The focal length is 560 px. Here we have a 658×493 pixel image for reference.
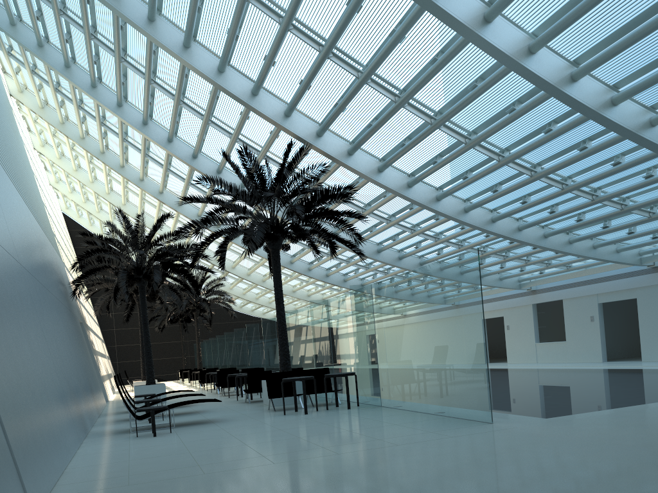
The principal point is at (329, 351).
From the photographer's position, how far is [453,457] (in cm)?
619

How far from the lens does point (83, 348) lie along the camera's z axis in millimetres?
17786

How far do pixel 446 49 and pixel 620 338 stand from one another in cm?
1654

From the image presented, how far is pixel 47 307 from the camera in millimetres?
11613

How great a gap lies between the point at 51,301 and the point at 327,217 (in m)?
7.17

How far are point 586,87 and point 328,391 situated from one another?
792 centimetres

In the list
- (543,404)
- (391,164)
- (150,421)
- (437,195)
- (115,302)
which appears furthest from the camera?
(115,302)

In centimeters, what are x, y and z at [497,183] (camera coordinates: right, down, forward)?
(451, -446, 1496)

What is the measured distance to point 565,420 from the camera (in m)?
8.29

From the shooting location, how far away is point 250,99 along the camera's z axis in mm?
14206

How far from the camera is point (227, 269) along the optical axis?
105ft

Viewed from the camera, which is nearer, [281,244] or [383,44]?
[383,44]

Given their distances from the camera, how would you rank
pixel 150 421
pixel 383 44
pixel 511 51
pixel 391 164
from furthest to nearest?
pixel 391 164, pixel 150 421, pixel 383 44, pixel 511 51

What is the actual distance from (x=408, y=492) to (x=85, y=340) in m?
20.1

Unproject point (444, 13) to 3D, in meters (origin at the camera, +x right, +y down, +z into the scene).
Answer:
(1.87, -5.47, 9.09)

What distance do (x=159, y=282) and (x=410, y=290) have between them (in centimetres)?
1011

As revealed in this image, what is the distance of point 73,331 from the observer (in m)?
16.2

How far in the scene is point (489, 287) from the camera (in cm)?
2614

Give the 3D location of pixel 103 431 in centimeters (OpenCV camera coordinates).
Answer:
(-468, 169, 1164)

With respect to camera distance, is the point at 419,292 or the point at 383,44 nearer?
the point at 419,292

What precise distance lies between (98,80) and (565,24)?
51.5 ft

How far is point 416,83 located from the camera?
11.5m

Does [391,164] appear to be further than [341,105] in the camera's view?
Yes
